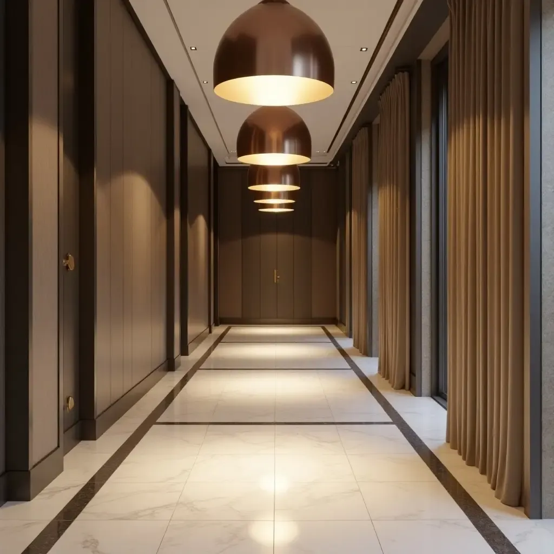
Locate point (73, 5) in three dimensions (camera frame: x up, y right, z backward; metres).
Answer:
(2.07, -1.55, -5.04)

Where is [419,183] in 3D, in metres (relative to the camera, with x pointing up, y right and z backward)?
(0.97, 1.48, -6.84)

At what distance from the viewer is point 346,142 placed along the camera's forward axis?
12023mm

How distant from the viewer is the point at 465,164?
470 cm

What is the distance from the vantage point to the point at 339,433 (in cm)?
537

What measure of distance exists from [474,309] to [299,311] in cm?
1069

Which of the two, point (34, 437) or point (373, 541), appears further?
point (34, 437)

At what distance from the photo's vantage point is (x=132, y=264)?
652cm

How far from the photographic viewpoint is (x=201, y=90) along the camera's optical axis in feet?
28.7

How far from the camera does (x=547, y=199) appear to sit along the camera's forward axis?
3.54 meters

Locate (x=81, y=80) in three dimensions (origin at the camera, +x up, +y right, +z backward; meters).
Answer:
(1.54, -1.53, -5.18)

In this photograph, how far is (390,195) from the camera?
26.0 feet

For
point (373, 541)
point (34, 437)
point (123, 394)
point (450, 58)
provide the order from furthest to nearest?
point (123, 394) → point (450, 58) → point (34, 437) → point (373, 541)

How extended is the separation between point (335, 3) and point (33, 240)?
3.53m

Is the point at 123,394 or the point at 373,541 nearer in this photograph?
the point at 373,541

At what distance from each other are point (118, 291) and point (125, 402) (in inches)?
41.7

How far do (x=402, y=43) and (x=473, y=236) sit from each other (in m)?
2.77

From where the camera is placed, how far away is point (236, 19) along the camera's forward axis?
2.96 m

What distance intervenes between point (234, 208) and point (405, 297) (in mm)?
8381

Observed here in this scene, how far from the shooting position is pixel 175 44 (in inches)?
273

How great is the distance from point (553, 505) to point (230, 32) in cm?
291

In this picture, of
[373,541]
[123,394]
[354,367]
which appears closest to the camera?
[373,541]
